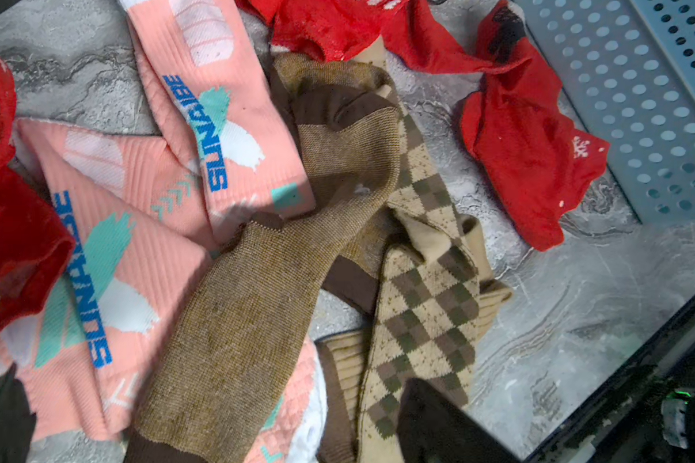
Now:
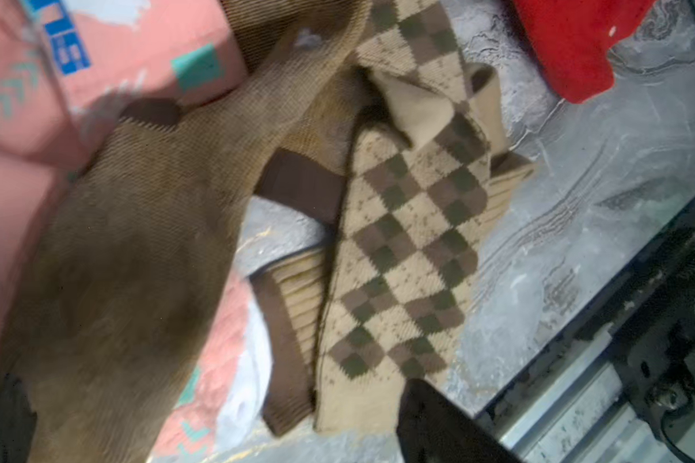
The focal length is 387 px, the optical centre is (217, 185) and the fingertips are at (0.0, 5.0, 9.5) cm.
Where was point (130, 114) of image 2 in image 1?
[255, 219]
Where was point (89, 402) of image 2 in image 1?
[215, 403]
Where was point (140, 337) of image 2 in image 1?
[253, 361]
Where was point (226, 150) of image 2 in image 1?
[312, 247]
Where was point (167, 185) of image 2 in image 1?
[274, 264]
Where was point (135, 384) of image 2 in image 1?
[247, 395]
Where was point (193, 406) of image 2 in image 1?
[273, 431]
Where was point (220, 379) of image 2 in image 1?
[297, 406]
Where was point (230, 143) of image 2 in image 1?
[315, 243]
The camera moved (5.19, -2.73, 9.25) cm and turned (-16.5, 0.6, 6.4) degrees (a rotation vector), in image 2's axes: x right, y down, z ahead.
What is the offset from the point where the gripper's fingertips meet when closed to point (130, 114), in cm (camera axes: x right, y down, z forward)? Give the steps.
In image 1: (255, 219)
Lens distortion: small
Without the rotation = (255, 219) rotated by (16.5, -0.6, -6.4) degrees = (249, 102)
Shift in x = 249 - 130 = 119 px
Pixels from centre = 249 - 217 = 32 px
Depth = (focal length * move right - pixels from centre * move ahead) / shift = (387 * 5.19 - 32 * 9.25) / 119 = (2008.53 - 296) / 119 = 1712.53 / 119 = 14.4 cm
Right of the camera = (x - centre x) * depth / focal length = (130 - 217) * 14.4 / 387 = -3.2 cm
Down from the camera = (y - centre y) * depth / focal length = (114 - 185) * 14.4 / 387 = -2.6 cm
From the fingertips = (right, down, depth) - fingertips = (-3.2, -2.6, 14.4) - (0.0, 5.0, 9.5) = (-3.2, -7.6, 4.9) cm
Between the fingers? no
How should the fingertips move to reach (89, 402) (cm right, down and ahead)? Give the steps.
In image 1: (215, 403)
Lens distortion: small
Without the rotation = (215, 403) rotated by (16.5, -0.6, -6.4) degrees = (227, 273)
Shift in x = 227 - 89 = 138 px
Pixels from centre = 227 - 217 = 10 px
Depth = (focal length * move right - pixels from centre * move ahead) / shift = (387 * 5.19 - 10 * 9.25) / 138 = (2008.53 - 92.5) / 138 = 1916.03 / 138 = 13.9 cm
Right of the camera ~ -4.6 cm
Down from the camera ~ 7.3 cm
From the fingertips = (right, down, depth) - fingertips = (-4.6, 7.3, 13.9) - (0.0, 5.0, 9.5) = (-4.6, 2.3, 4.4) cm
Between the fingers? no
